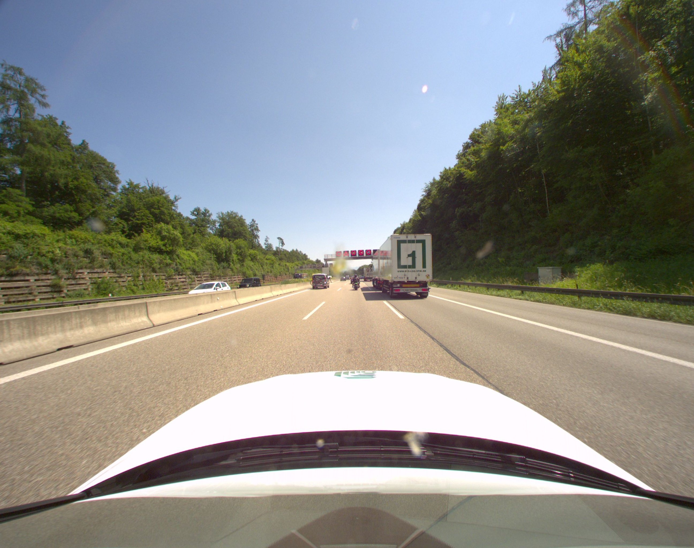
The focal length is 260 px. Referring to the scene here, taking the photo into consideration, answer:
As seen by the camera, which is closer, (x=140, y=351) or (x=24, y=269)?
(x=140, y=351)

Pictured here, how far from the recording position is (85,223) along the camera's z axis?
152ft

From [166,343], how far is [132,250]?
40.4 meters

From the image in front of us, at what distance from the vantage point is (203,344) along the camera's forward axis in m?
5.85

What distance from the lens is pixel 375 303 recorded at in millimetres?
13456

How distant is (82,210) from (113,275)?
89.6 ft

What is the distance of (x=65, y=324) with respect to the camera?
5.86 meters

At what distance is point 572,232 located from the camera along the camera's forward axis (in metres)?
22.3

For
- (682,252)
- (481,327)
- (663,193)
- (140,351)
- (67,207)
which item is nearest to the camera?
(140,351)

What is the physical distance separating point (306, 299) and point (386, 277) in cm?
610

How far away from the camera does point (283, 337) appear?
20.8 feet

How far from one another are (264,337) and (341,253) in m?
60.2

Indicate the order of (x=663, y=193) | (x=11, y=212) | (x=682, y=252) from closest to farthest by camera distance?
(x=682, y=252) → (x=663, y=193) → (x=11, y=212)

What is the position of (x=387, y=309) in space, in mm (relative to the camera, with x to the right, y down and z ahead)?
(1532, 1573, 11251)

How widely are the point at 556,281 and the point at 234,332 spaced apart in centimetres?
1876

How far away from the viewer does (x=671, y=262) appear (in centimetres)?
1130

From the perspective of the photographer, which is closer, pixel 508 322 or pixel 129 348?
pixel 129 348

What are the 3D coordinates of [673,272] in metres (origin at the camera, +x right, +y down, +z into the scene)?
(13.37, 0.02, 10.78)

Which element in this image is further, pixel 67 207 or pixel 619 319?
pixel 67 207

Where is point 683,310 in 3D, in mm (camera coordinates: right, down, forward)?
(9691, 1104, 7584)

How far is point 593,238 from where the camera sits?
18.8 metres

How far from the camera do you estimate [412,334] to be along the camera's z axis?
21.2ft

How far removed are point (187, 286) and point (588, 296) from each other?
169ft
